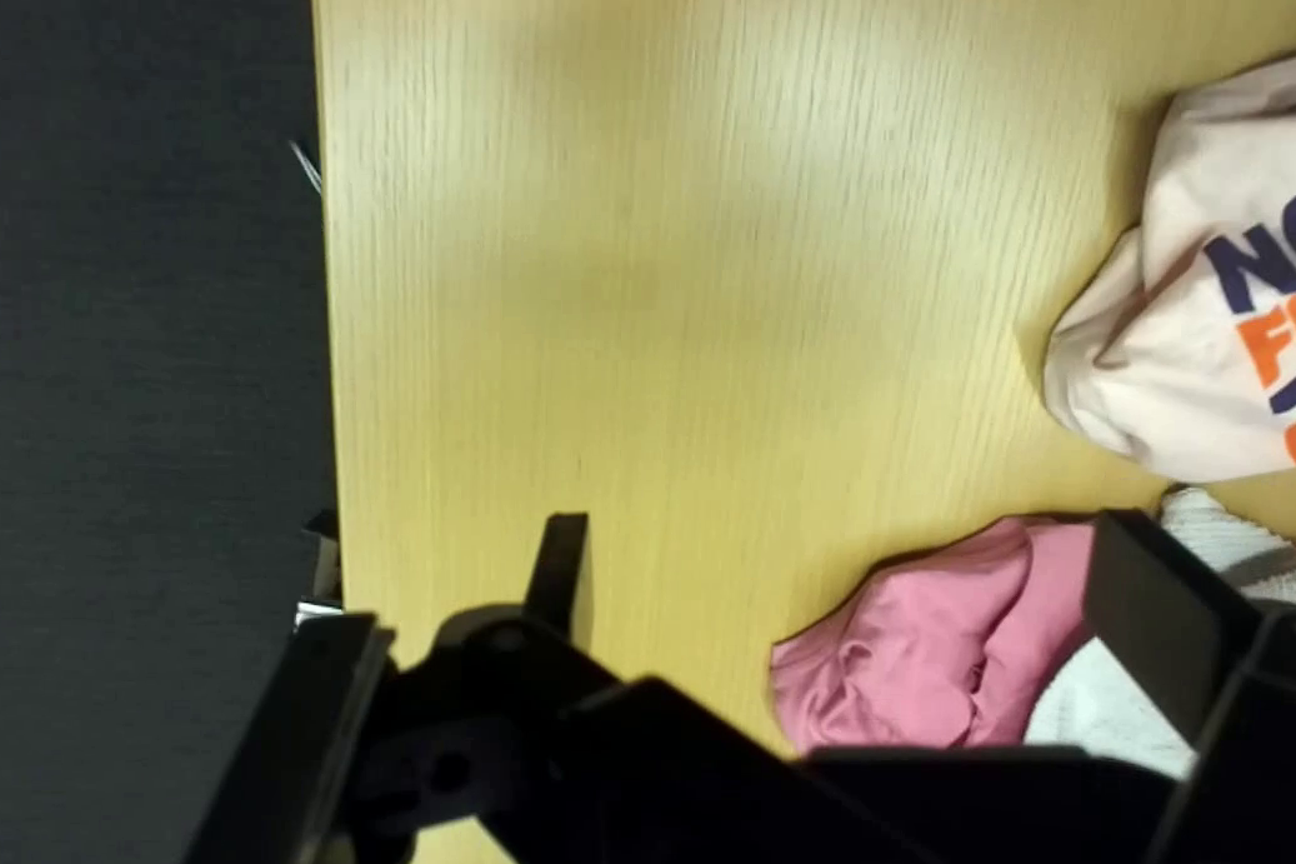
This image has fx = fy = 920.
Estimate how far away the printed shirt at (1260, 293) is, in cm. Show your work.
True span ~ 19.0 cm
Endpoints: (1260, 64), (1260, 474)
Span in the image = 474 - 64 = 410 px
Distance = focal length * true span / span in the image = 920 * 19.0 / 410 = 42.6 cm
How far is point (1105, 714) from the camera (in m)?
0.504
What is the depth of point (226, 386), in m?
1.333
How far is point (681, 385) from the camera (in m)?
0.458
